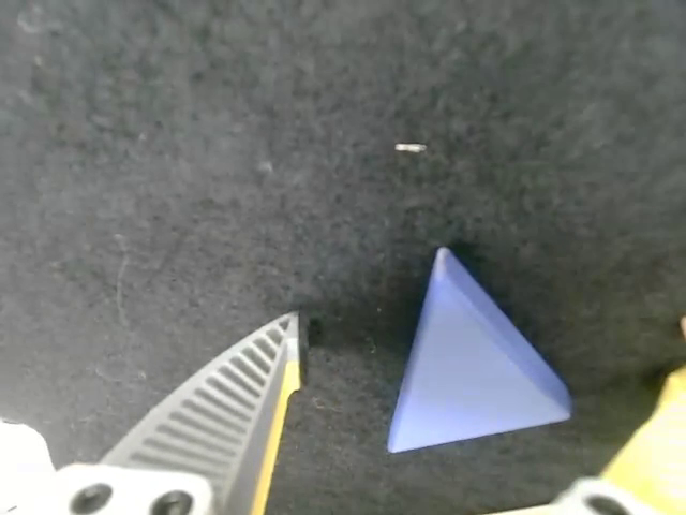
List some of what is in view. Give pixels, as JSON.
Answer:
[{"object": "dark blue triangle", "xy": [472, 365]}]

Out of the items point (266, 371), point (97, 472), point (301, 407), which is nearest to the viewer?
point (97, 472)

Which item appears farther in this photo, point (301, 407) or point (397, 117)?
point (301, 407)

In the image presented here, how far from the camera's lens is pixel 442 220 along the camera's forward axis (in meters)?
0.085

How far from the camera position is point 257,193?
91mm

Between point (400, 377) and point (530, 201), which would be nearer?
point (530, 201)

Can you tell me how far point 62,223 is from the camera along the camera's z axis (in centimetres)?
11.2

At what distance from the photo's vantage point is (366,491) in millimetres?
161

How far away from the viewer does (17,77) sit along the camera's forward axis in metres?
0.088

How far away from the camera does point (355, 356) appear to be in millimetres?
117

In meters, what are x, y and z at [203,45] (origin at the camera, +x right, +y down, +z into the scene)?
(-0.020, -0.031, 0.075)

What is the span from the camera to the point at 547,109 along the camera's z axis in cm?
6.8

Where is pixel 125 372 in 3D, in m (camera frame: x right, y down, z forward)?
(-0.063, 0.037, 0.151)

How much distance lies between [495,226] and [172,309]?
0.081 m

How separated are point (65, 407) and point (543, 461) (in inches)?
6.30

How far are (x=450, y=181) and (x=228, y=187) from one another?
0.134 feet

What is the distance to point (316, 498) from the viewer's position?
17.5cm

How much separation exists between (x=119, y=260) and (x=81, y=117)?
37 millimetres
